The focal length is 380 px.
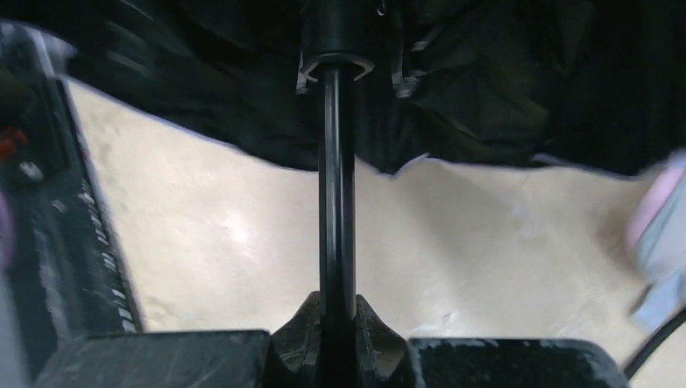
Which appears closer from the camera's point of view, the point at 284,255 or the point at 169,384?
the point at 169,384

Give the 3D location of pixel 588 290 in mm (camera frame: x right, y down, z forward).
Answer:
(202, 79, 308)

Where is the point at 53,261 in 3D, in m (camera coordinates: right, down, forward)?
(-0.294, 0.069, 0.384)

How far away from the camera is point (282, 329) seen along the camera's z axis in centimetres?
9.7

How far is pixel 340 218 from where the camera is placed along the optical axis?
0.331ft

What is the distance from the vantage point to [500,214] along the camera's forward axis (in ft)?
1.091

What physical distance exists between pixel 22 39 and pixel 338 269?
21.87 inches

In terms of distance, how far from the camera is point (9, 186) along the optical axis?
41.1cm

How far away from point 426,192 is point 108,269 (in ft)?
1.051

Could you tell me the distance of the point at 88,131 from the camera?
0.420 meters

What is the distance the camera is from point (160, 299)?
14.35 inches

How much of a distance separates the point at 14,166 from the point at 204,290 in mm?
266

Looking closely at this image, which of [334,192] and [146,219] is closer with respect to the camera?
[334,192]

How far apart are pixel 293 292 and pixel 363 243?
78mm

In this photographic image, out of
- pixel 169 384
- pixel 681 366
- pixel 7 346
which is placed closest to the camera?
pixel 169 384

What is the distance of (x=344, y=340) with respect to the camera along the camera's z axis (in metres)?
0.099

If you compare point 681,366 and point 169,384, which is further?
point 681,366

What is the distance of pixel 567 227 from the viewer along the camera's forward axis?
1.055ft

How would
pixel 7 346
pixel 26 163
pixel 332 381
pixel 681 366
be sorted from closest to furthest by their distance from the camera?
pixel 332 381
pixel 681 366
pixel 7 346
pixel 26 163

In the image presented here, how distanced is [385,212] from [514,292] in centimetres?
12.8

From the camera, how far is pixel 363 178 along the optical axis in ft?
1.176

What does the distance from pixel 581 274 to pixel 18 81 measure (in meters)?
0.594

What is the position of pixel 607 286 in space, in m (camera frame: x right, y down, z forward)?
(0.217, 0.076, 0.307)
